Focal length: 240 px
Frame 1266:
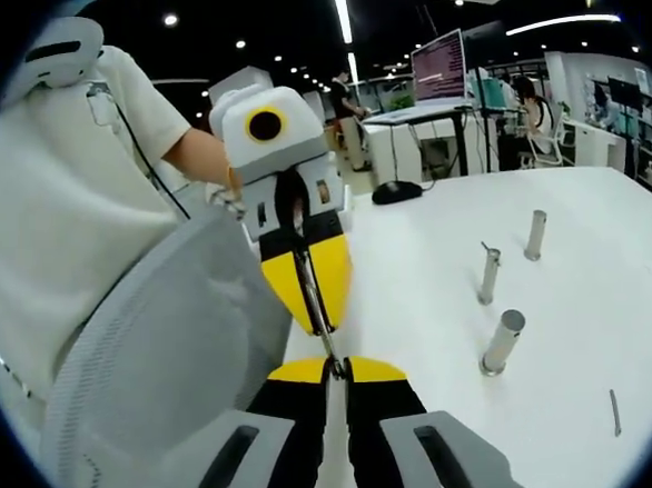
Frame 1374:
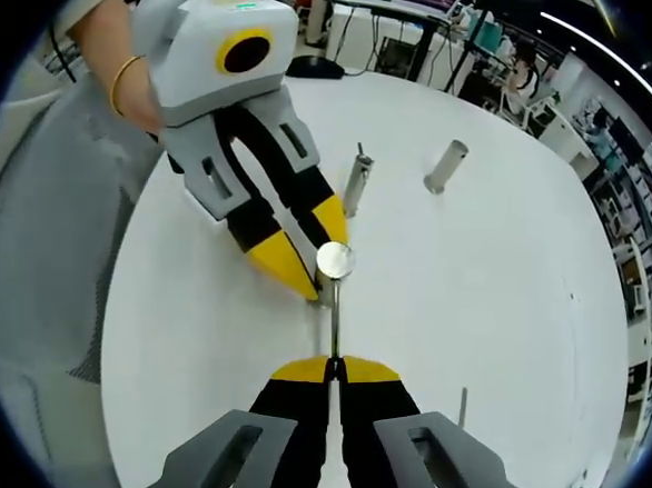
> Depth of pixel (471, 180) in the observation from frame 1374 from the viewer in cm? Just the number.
26.7
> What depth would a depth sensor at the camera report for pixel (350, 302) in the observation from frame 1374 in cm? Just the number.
17.4
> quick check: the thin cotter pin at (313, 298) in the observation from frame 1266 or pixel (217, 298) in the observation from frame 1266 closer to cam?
thin cotter pin at (313, 298) in the observation from frame 1266
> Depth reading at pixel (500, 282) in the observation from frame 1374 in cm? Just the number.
19.9
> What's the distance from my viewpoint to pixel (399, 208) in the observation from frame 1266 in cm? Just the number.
44.2
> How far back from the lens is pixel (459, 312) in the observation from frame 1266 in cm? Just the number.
20.6
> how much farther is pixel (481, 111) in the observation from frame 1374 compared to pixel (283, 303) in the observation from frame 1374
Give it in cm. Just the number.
25.5
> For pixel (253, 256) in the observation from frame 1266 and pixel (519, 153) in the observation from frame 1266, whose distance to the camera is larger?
pixel (519, 153) in the observation from frame 1266
